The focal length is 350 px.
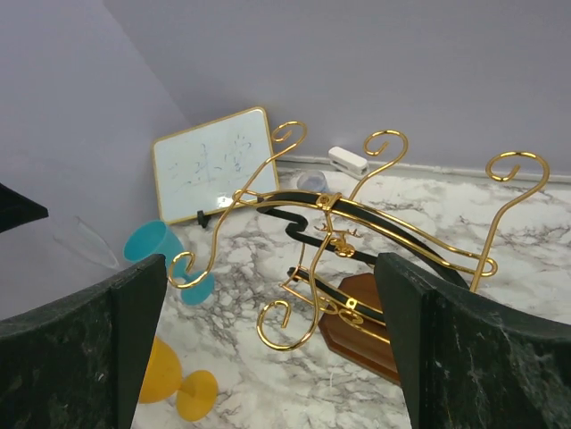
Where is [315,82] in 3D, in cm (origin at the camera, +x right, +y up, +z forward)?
(5.3, 25.1, 66.2)

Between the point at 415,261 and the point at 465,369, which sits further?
the point at 415,261

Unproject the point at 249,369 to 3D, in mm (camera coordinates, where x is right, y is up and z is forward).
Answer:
(-60, -241, 551)

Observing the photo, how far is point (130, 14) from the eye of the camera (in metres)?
0.721

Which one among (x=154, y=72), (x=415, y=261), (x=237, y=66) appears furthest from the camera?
(x=154, y=72)

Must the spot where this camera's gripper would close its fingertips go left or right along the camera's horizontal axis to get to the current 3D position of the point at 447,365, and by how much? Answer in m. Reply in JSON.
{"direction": "right", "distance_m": 0.046}

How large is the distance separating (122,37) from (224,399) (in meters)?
0.758

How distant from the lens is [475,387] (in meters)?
0.074

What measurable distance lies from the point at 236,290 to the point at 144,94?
0.519 meters

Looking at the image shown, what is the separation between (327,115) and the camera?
0.714 m

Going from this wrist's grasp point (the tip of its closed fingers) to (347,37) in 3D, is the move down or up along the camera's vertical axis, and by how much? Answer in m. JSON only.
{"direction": "up", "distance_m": 0.305}

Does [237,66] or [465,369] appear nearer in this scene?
[465,369]

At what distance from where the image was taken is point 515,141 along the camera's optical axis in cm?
57.3

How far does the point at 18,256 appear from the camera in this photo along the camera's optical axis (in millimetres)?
653

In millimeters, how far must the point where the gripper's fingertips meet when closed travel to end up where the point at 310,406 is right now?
418

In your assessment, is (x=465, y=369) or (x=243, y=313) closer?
(x=465, y=369)

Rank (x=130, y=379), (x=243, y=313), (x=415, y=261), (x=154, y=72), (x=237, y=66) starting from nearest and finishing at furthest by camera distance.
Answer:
1. (x=130, y=379)
2. (x=415, y=261)
3. (x=243, y=313)
4. (x=237, y=66)
5. (x=154, y=72)

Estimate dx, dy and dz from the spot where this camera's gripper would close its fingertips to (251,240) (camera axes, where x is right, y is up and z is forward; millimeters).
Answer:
(-67, -33, 578)

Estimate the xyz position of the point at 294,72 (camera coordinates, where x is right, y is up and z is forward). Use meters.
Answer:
(0.015, 0.271, 0.664)

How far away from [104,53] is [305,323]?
0.687 m

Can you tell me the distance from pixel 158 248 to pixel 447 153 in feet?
1.775

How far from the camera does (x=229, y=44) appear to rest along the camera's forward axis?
2.218 feet

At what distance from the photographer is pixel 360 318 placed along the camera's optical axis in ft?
1.334

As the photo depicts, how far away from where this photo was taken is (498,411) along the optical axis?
0.069 m

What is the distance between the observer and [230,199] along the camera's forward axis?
2.549 feet

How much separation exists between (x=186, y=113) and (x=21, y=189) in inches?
16.54

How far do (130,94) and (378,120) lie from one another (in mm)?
555
